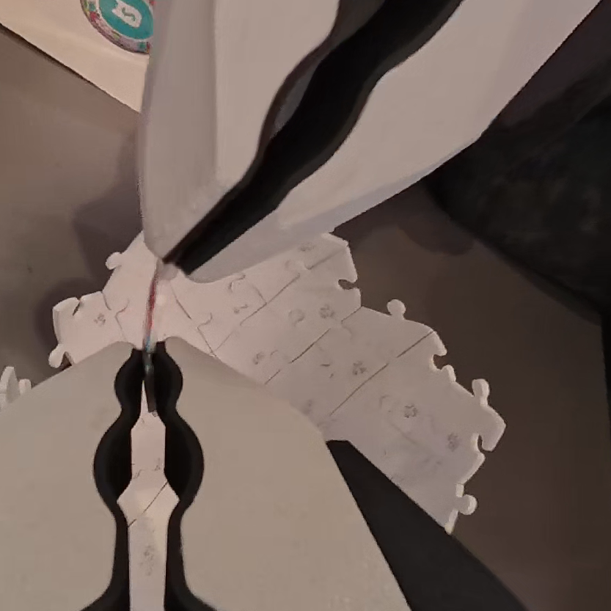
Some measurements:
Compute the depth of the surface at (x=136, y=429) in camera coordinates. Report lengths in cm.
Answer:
20.8 centimetres.
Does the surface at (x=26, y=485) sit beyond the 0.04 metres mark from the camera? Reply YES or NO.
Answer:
YES.
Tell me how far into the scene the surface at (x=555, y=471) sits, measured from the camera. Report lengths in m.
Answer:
0.389 metres.
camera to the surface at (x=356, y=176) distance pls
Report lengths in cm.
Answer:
10.8 centimetres.
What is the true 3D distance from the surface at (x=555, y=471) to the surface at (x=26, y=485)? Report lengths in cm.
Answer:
37.0 centimetres.
